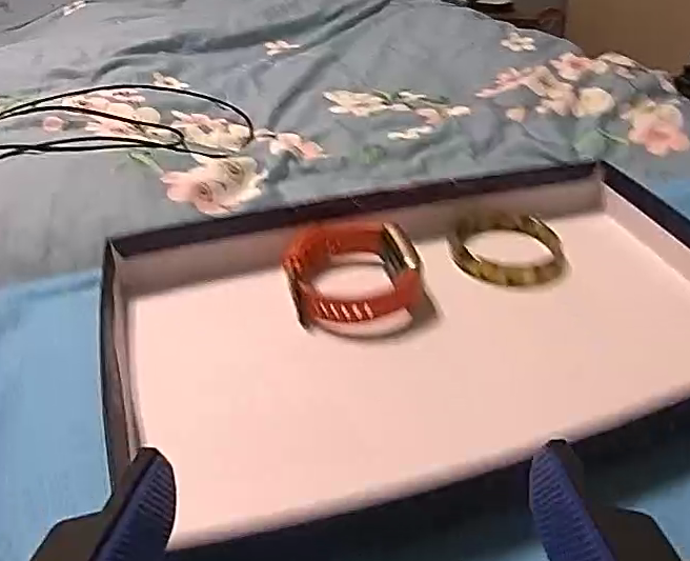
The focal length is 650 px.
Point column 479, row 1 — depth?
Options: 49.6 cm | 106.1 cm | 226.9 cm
226.9 cm
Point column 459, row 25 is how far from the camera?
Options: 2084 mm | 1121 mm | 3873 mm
1121 mm
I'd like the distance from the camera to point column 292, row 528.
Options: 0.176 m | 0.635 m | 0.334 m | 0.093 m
0.176 m
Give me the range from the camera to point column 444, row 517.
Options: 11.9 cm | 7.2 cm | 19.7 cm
19.7 cm
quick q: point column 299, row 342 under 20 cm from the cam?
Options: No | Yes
No
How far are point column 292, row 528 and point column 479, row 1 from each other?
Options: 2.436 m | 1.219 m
2.436 m
